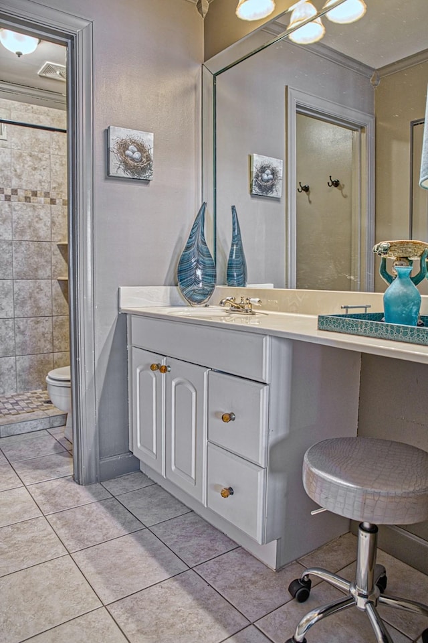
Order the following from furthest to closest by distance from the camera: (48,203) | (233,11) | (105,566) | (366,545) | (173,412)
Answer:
(48,203) > (233,11) > (173,412) > (105,566) > (366,545)

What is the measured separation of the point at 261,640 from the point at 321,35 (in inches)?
82.0

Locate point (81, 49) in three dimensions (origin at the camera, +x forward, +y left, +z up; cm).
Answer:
(206, 57, 118)

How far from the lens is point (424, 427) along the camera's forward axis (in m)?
1.54

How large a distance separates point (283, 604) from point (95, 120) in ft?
6.61

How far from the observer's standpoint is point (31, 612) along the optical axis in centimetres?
136

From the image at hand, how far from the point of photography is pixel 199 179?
2480 mm

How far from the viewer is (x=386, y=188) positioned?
1.63m

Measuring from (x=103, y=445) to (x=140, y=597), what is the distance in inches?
36.4

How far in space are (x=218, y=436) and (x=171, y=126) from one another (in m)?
1.56

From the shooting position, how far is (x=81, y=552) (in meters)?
1.67

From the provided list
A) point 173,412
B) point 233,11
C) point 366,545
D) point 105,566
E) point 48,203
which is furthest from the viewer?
point 48,203

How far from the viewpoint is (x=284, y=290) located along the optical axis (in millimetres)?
2111

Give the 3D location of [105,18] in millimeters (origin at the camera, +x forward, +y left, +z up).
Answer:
(2119, 485, 1351)

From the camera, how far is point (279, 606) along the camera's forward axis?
1390 millimetres

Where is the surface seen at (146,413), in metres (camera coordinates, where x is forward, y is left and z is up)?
(2.13, 0.30, -0.41)

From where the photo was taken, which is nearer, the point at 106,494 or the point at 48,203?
the point at 106,494

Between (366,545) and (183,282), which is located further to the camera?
(183,282)

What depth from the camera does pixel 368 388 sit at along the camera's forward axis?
1.71 meters

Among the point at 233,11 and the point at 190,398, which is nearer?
the point at 190,398

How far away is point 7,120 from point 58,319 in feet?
4.87

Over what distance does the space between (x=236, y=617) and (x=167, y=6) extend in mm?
2575

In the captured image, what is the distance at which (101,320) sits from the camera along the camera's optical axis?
7.27 ft
